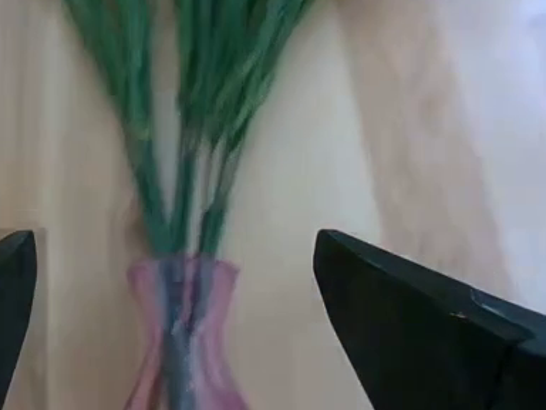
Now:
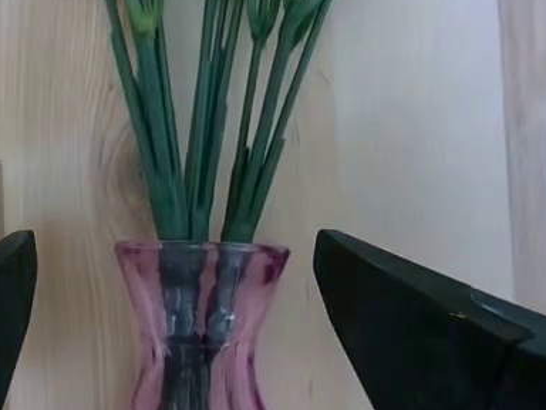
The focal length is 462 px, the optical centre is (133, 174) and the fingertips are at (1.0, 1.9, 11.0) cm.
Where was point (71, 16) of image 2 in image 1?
[95, 140]
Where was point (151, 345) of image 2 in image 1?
[152, 331]
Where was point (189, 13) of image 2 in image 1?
[169, 137]
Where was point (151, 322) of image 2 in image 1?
[152, 314]
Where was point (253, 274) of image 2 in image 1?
[219, 279]
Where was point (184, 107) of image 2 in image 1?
[168, 189]
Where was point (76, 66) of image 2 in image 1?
[98, 170]
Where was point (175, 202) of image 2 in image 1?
[164, 239]
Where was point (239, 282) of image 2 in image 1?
[211, 284]
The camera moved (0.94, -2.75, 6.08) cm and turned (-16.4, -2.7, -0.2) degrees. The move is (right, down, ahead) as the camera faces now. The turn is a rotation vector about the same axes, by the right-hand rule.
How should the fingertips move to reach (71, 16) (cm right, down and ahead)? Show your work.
Same point in image 1: (95, 140)
Lens distortion: small
Without the rotation = (95, 140) rotated by (16.4, 2.7, 0.2) degrees = (116, 0)
Disparity in x = 116 - 71 = 45 px
Pixels from centre = 116 - 133 = -17 px
Depth = (focal length · move right - pixels from centre · move ahead) / disparity = (462 · 0.94 - (-17) · 6.08) / 45 = (434.28 - (-103.36)) / 45 = 537.64 / 45 = 11.9 cm
Right of the camera = (x - centre x) · depth / focal length = (71 - 133) · 11.9 / 462 = -1.6 cm
Down from the camera = (y - centre y) · depth / focal length = (16 - 174) · 11.9 / 462 = -4.1 cm
Offset = (right, down, depth) - fingertips = (-1.6, -4.1, 11.9) - (1.0, 1.9, 11.0) = (-2.6, -6.0, 0.9) cm
Would closing now pinch that exact spot? no
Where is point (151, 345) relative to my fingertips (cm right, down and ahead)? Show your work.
Same point in image 1: (152, 331)
Lens distortion: small
Without the rotation = (152, 331) rotated by (16.4, 2.7, 0.2) degrees = (172, 193)
Disparity in y = 193 - 345 = -152 px
Pixels from centre = 193 - 174 = 19 px
Depth = (focal length · move down - pixels from centre · move ahead) / disparity = (462 · (-2.75) - 19 · 6.08) / (-152) = (-1270.5 - 115.52) / (-152) = -1386.02 / (-152) = 9.1 cm
Right of the camera = (x - centre x) · depth / focal length = (151 - 133) · 9.1 / 462 = 0.4 cm
Down from the camera = (y - centre y) · depth / focal length = (345 - 174) · 9.1 / 462 = 3.4 cm
Offset = (right, down, depth) - fingertips = (0.4, 3.4, 9.1) - (1.0, 1.9, 11.0) = (-0.6, 1.5, -1.9) cm
Would closing now pinch that exact spot? yes
